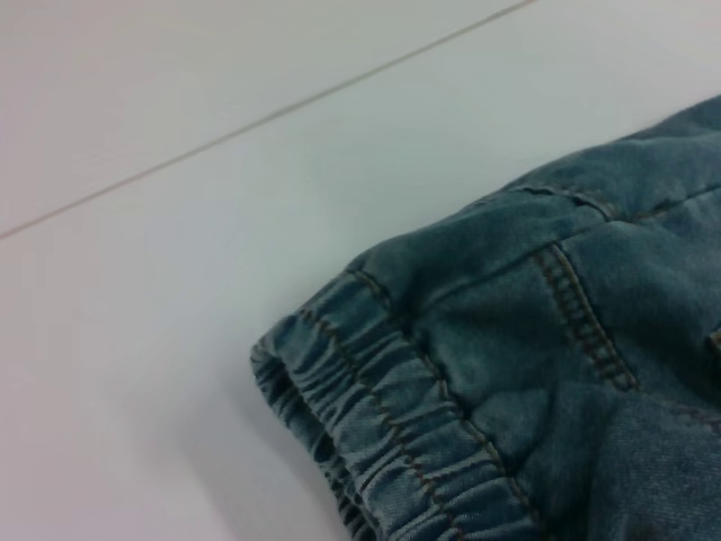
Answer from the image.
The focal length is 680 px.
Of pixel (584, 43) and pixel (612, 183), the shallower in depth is pixel (612, 183).
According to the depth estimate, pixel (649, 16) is 39.2 cm from the camera.
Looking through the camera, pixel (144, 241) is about 29.8 cm away.
